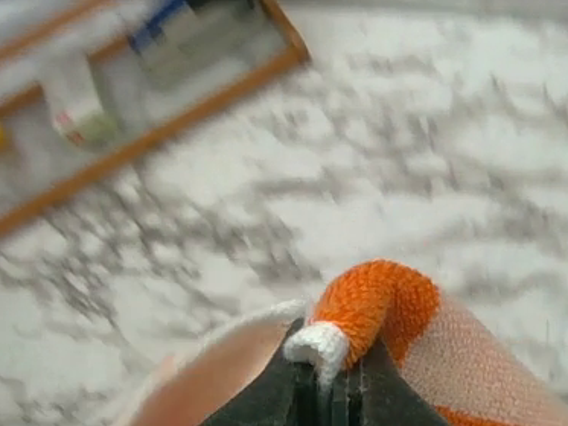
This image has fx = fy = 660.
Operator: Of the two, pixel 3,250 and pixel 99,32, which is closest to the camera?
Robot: pixel 3,250
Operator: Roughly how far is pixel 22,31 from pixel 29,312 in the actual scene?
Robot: approximately 0.269 m
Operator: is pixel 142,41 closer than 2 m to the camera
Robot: yes
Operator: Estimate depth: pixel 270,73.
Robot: approximately 0.723 m
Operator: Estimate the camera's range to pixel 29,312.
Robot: approximately 0.680 m
